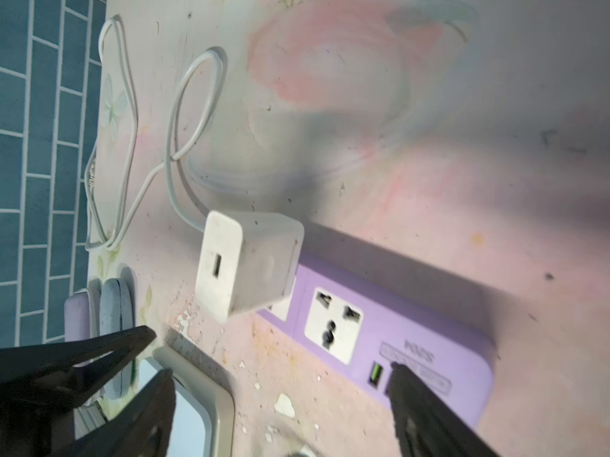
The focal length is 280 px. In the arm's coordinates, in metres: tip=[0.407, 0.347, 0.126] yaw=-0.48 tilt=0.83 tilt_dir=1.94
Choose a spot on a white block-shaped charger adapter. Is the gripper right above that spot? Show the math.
White block-shaped charger adapter: at (251, 246)
Spot straight below the gripper: (368, 321)
Offset right in the picture ≈ -0.044 m
Offset up in the picture ≈ 0.039 m
Picture right, in the arm's axes = (cos(yaw), sin(yaw)) = (cos(-0.48), sin(-0.48)) = (0.887, -0.462)
Picture up, in the arm's axes = (-sin(yaw), cos(yaw)) = (0.462, 0.887)
Move = offset right × picture right + offset up × picture up = -0.044 × (0.887, -0.462) + 0.039 × (0.462, 0.887) = (-0.021, 0.055) m
Target = tip + move = (0.407, 0.347) + (-0.021, 0.055) = (0.386, 0.402) m
Distance to move = √((-0.021)² + 0.055²) = 0.059 m
Lined up (within 0.02 m)? 0.059 ≥ 0.02, so no
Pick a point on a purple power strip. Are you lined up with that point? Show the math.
Purple power strip: at (407, 335)
Spot straight below the gripper: (368, 321)
Offset right in the picture ≈ 0.020 m
Offset up in the picture ≈ -0.003 m
Picture right, in the arm's axes = (cos(yaw), sin(yaw)) = (cos(-0.48), sin(-0.48)) = (0.887, -0.462)
Picture up, in the arm's axes = (-sin(yaw), cos(yaw)) = (0.462, 0.887)
Move = offset right × picture right + offset up × picture up = 0.020 × (0.887, -0.462) + (-0.003) × (0.462, 0.887) = (0.016, -0.012) m
Target = tip + move = (0.407, 0.347) + (0.016, -0.012) = (0.423, 0.335) m
Distance to move = √(0.016² + (-0.012)²) = 0.02000 m
Lined up (within 0.02 m)? 0.02000 ≥ 0.02, so no
